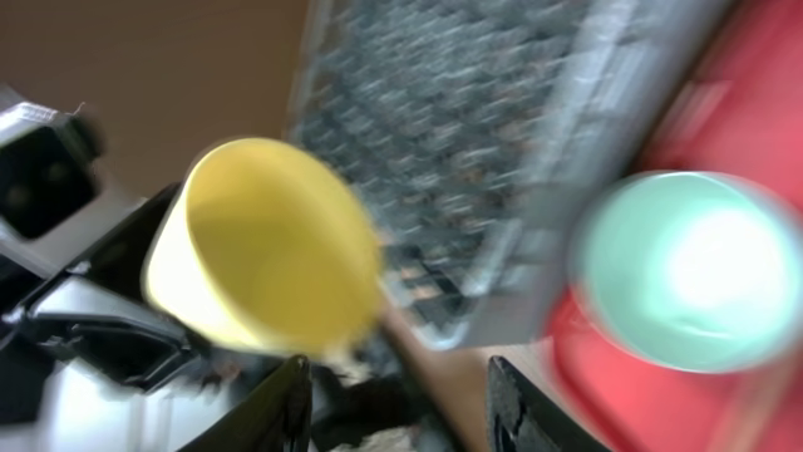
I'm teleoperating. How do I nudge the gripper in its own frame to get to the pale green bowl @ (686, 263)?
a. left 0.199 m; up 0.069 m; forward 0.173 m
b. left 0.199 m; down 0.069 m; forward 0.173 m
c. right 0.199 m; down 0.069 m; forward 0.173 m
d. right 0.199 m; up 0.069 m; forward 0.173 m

c. right 0.199 m; down 0.069 m; forward 0.173 m

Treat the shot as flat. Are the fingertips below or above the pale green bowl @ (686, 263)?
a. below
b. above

a. below

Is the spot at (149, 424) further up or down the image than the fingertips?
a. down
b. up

a. down

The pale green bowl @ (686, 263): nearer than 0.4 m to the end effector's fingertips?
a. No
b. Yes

b. Yes

